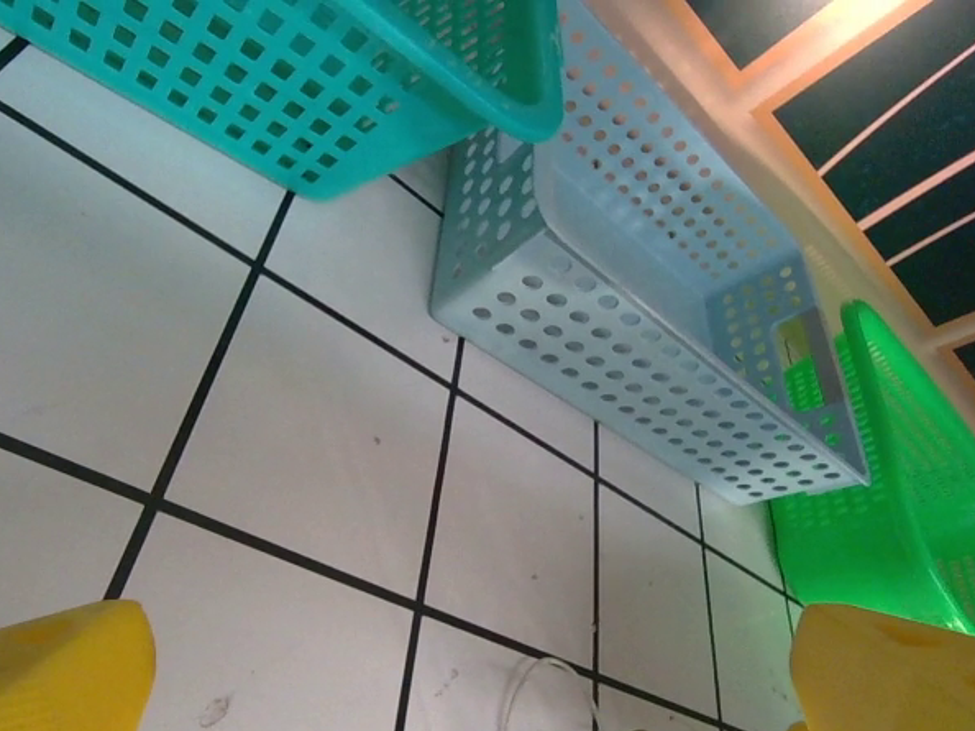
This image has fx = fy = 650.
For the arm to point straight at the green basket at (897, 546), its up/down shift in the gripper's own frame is 16.9 centimeters down.
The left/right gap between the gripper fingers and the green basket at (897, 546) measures 24.8 centimeters to the right.
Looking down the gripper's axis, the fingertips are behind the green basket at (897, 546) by 22.6 centimeters.
